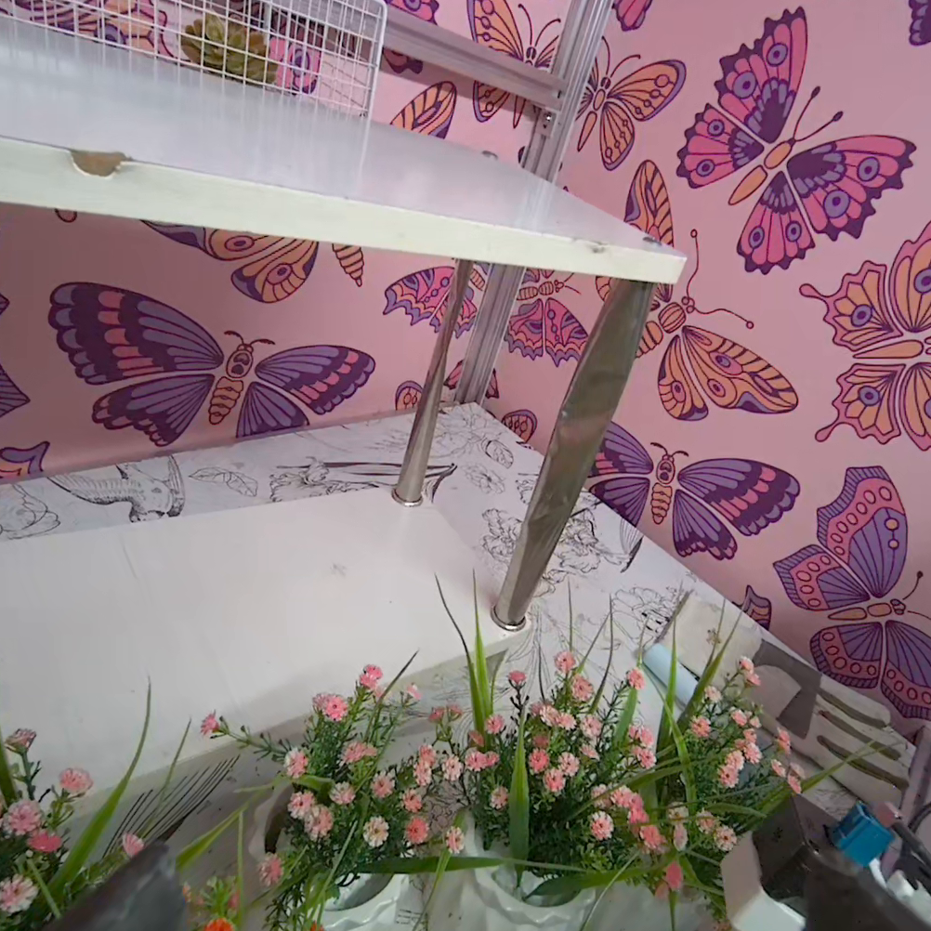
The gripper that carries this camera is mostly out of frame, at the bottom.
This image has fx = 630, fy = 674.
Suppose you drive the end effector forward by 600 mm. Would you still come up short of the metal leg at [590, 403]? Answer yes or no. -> No
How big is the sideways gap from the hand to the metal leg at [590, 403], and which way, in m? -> Measured sideways from the fingers, the position of the metal leg at [590, 403] is 0.062 m to the right.
